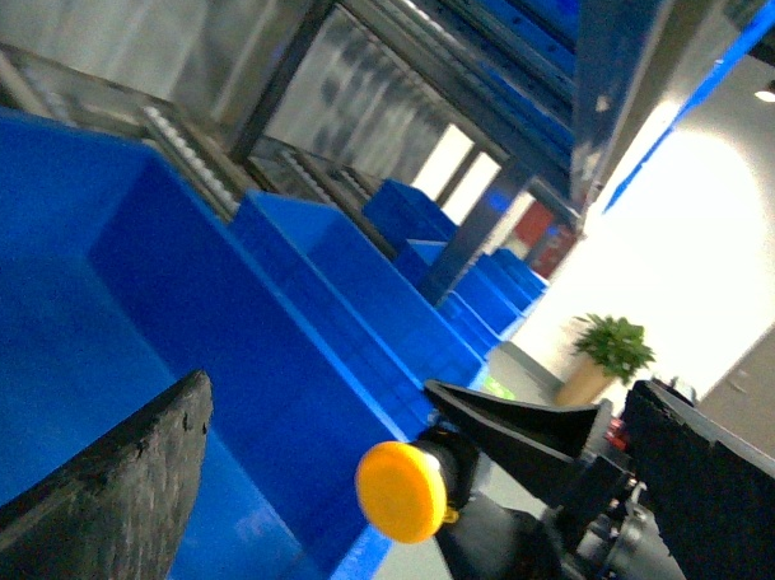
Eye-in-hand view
> I'd like to know the vertical offset, gripper frame, from my fingers' line to the yellow button. Don't use digits.
thirteen centimetres down
> After a 14 centimetres push forward along its pointing axis, is the end effector still shy of the yellow button? Write 1 for yes and 0 for no.
0
